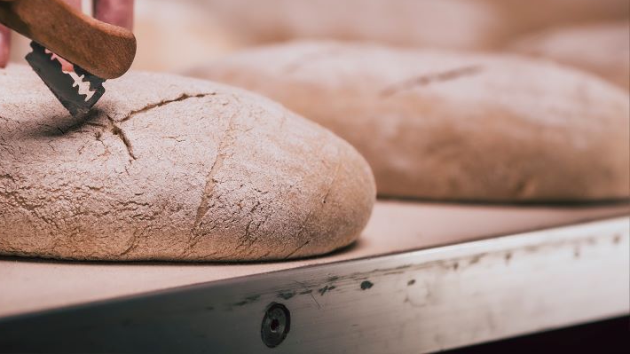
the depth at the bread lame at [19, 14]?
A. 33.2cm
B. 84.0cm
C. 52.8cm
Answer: C.
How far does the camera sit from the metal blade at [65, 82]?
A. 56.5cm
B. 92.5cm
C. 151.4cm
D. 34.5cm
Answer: A.
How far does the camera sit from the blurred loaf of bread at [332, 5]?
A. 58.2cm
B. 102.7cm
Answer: B.
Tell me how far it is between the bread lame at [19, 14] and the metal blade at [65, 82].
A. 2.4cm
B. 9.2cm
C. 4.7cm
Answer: C.
